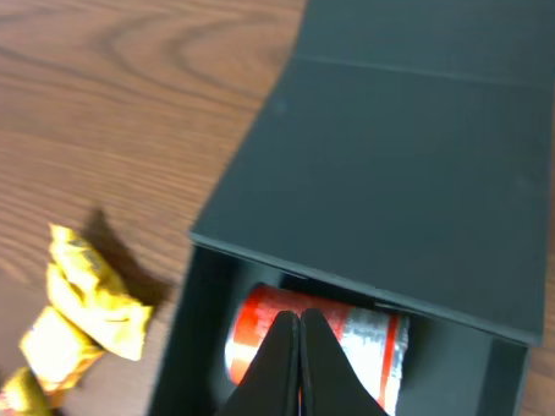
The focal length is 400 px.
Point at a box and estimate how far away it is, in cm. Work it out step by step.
Pixel: (377, 208)
Edge pixels: (216, 190), (548, 219)
Size in pixels = √((548 - 216)² + (219 - 190)²) = 333 px
Physical size ≈ 20.0 cm
Depth = focal length · physical size / size in pixels = 400 · 20.0 / 333 = 24.0 cm
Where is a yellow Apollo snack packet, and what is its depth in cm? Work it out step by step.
Pixel: (86, 289)
Edge pixels: (51, 255), (142, 346)
Size in pixels = √((142 - 51)² + (346 - 255)²) = 129 px
Physical size ≈ 11.2 cm
Depth = focal length · physical size / size in pixels = 400 · 11.2 / 129 = 34.7 cm
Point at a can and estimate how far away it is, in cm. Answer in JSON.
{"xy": [372, 330], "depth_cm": 22.4}
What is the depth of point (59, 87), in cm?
41.0
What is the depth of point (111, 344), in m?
0.321
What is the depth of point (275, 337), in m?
0.080
